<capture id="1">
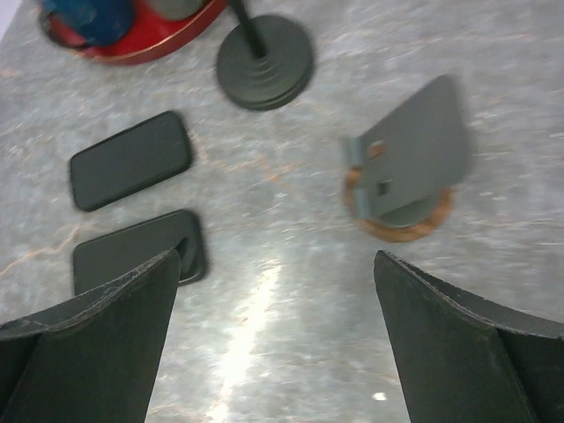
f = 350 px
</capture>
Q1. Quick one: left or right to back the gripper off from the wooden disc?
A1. left

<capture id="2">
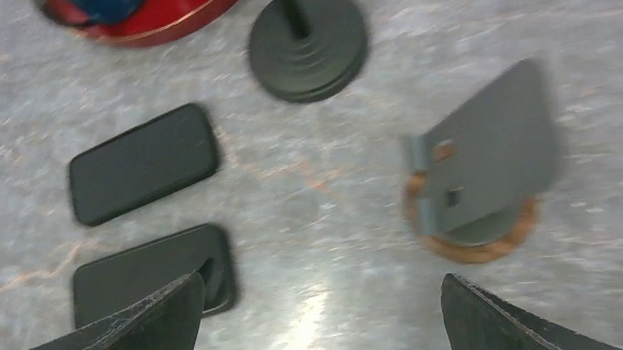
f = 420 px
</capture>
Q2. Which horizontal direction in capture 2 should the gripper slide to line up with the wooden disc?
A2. right

